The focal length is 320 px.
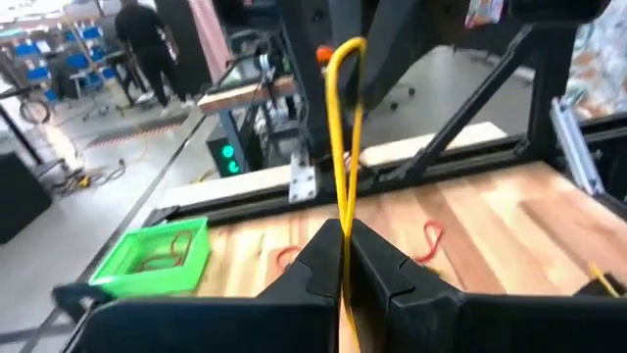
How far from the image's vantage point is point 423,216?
491mm

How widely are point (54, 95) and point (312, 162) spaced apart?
581.3 cm

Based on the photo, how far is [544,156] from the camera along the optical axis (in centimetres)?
52.7

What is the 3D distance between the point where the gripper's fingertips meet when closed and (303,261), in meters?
0.039

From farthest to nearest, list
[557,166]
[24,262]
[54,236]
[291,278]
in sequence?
1. [54,236]
2. [24,262]
3. [557,166]
4. [291,278]

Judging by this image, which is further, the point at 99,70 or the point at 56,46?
the point at 99,70

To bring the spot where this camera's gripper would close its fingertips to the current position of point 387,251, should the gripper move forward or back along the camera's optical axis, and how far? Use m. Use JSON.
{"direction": "back", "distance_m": 0.032}

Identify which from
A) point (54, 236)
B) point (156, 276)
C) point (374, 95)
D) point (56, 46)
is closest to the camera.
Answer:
point (374, 95)

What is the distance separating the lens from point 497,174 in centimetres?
53.4

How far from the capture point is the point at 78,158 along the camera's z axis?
3809 millimetres

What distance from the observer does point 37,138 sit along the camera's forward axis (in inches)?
146.44

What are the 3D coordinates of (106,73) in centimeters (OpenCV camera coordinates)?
(-344.3, -174.5, 516.8)

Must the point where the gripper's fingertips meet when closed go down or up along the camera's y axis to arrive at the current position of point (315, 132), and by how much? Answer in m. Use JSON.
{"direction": "up", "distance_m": 0.090}

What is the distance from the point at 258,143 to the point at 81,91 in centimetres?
457.3

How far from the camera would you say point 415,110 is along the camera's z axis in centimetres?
288.4

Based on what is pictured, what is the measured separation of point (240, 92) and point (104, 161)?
3.105 meters

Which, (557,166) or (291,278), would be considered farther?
(557,166)

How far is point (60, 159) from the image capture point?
367.4cm

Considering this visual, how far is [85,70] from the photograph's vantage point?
15.996ft

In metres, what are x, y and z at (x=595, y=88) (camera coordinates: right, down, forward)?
(1.960, -0.633, 2.200)

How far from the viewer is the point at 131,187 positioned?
298.9 cm

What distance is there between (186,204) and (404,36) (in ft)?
2.073

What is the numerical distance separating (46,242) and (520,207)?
3188 millimetres

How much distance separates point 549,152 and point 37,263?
303.1 cm

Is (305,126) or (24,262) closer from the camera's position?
(305,126)

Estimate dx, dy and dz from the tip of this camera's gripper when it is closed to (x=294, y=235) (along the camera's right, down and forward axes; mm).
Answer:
(-45, 74, 414)

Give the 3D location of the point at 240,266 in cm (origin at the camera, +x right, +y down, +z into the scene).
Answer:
(-11.6, 13.5, 49.1)
